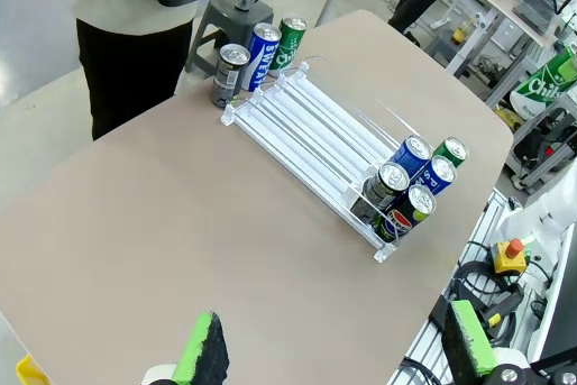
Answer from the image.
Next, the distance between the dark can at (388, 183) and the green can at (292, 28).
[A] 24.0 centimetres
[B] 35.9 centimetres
[B]
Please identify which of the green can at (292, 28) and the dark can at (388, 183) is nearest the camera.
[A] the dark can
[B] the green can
[A]
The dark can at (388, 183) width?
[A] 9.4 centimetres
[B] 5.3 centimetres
[B]
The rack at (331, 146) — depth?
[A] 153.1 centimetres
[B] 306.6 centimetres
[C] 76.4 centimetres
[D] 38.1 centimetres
[C]
